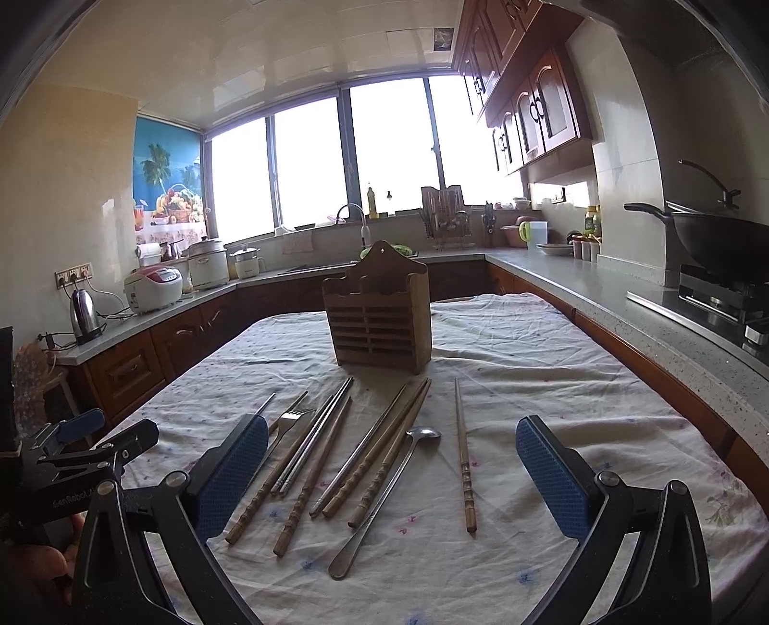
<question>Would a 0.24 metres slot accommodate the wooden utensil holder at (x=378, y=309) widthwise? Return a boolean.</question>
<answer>True</answer>
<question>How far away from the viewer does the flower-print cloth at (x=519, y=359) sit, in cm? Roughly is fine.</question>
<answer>38 centimetres</answer>
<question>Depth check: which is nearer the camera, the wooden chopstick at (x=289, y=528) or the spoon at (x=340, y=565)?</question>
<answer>The spoon</answer>
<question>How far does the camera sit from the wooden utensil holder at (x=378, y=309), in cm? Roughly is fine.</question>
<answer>39 centimetres</answer>
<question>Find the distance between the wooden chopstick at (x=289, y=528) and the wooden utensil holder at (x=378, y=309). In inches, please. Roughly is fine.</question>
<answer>11 inches</answer>
